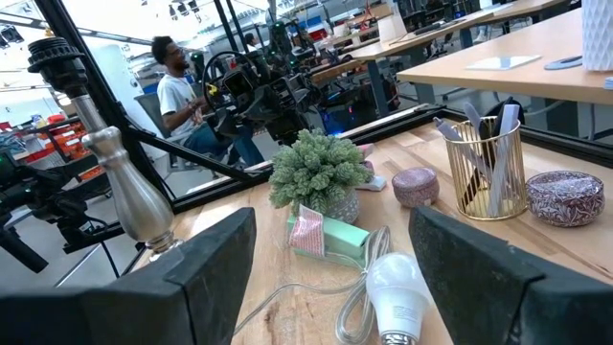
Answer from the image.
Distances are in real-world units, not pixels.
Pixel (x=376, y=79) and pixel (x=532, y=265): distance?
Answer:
approx 273.3cm
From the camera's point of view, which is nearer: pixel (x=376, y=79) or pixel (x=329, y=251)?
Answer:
Should be pixel (x=329, y=251).
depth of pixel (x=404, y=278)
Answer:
Around 26.0cm.
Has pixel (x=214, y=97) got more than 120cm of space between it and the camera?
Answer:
No
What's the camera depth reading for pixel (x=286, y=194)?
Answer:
Approximately 40.7cm.
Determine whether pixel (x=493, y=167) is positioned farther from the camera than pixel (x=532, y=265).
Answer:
Yes
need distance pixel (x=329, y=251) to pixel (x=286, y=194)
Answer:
Approximately 9.2cm.
